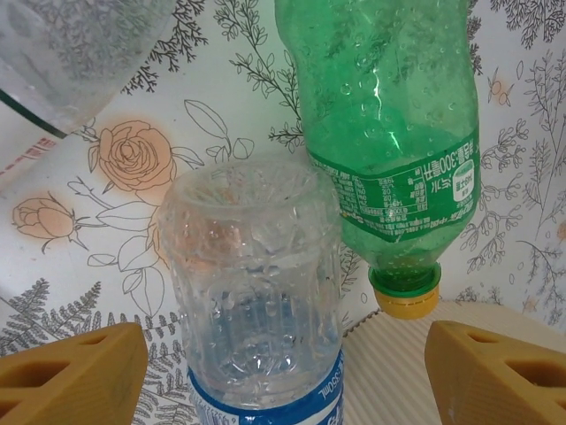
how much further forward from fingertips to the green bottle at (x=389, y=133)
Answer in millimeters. Close to 35 mm.
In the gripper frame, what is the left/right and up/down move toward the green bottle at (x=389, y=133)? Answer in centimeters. Shift 3.1 cm to the right and 4.7 cm up.
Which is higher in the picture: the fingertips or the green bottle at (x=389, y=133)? In the picture, the green bottle at (x=389, y=133) appears higher than the fingertips.
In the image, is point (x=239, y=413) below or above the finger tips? In the image, point (x=239, y=413) is below the finger tips.
